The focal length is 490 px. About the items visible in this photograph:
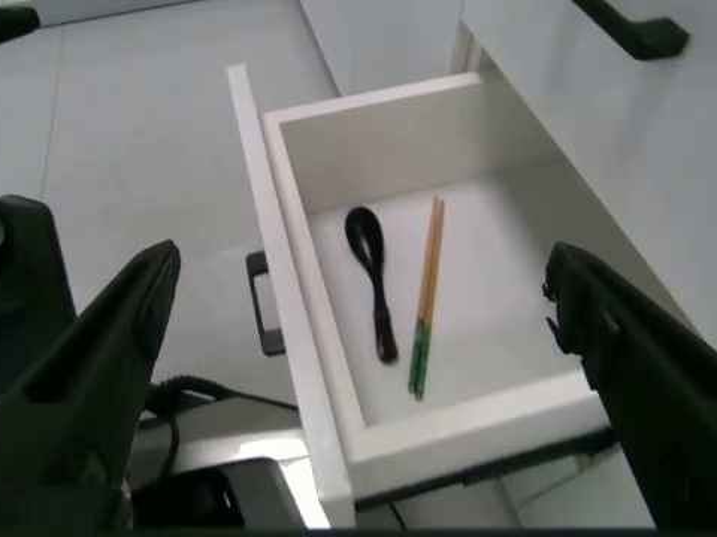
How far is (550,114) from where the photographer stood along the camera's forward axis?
1.227 feet

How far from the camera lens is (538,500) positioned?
22.70 inches

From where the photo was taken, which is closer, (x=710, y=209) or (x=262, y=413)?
(x=710, y=209)

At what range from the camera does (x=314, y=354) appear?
292mm

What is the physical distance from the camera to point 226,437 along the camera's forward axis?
0.58 m

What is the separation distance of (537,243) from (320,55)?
0.94 metres

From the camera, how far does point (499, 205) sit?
0.53m

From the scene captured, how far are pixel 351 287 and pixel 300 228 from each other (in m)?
0.13

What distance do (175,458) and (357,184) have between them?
15.32 inches

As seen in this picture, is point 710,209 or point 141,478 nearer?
point 710,209

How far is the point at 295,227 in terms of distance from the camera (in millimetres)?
376

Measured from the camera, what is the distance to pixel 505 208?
52.7 cm

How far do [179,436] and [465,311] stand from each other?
37.6 centimetres

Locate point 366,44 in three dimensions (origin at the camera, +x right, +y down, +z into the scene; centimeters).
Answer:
(1.4, -42.0, 91.4)

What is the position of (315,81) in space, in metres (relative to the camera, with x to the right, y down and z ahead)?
(-0.107, -0.461, 1.197)

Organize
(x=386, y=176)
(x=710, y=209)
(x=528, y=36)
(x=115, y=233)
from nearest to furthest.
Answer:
(x=710, y=209)
(x=528, y=36)
(x=386, y=176)
(x=115, y=233)

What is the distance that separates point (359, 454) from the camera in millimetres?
287

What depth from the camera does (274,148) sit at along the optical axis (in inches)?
16.35

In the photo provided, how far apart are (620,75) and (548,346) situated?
0.24m

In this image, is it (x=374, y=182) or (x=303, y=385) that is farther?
(x=374, y=182)

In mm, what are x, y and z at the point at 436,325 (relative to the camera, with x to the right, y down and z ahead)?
(72, 54, 463)

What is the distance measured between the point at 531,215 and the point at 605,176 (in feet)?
0.62

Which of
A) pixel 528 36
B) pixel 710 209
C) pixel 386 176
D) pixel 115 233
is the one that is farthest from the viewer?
pixel 115 233
